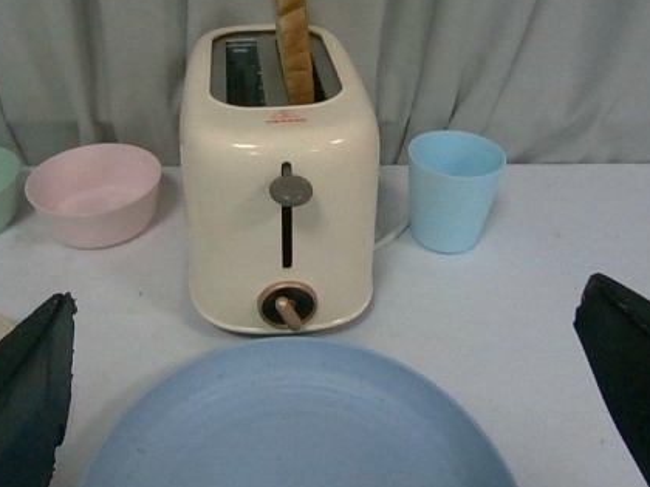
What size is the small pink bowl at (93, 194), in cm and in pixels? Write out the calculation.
True span ≈ 10.8 cm
Opposite edges: (27, 196), (157, 196)
Span in the image = 157 - 27 = 130 px
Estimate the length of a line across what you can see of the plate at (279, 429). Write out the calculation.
True span ≈ 19.7 cm
Opposite edges: (113, 429), (480, 429)
Span in the image = 480 - 113 = 367 px
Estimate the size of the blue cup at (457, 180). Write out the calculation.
True span ≈ 9.7 cm
Opposite edges: (457, 132), (457, 252)
Span in the image = 252 - 132 = 120 px
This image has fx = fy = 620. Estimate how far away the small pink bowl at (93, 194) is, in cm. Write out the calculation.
Distance from the camera = focal length * true span / span in the image = 620 * 10.8 / 130 = 51.5 cm
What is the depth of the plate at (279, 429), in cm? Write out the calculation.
Distance from the camera = focal length * true span / span in the image = 620 * 19.7 / 367 = 33.3 cm
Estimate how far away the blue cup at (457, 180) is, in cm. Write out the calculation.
Distance from the camera = focal length * true span / span in the image = 620 * 9.7 / 120 = 50.1 cm
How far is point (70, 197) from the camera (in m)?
0.563
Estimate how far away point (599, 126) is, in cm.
57.1
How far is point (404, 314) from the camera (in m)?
0.439
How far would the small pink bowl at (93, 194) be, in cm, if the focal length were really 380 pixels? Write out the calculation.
Distance from the camera = focal length * true span / span in the image = 380 * 10.8 / 130 = 31.6 cm
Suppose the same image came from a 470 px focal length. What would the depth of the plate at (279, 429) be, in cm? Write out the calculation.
Distance from the camera = focal length * true span / span in the image = 470 * 19.7 / 367 = 25.2 cm
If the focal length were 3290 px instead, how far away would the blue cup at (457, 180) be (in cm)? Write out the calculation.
Distance from the camera = focal length * true span / span in the image = 3290 * 9.7 / 120 = 265.9 cm
